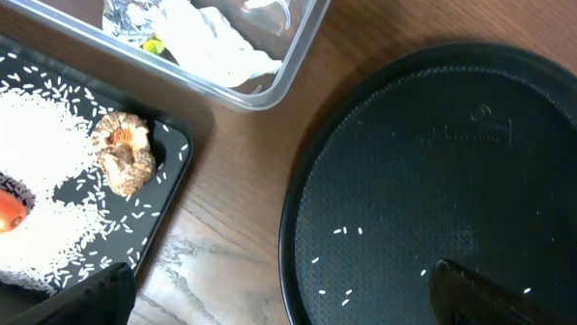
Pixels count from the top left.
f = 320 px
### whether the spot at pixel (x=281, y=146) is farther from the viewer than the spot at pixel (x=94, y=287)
yes

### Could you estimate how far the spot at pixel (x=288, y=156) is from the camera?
I'd say 27.8 cm.

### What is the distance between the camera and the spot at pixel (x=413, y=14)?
Somewhere near 29.6 cm.

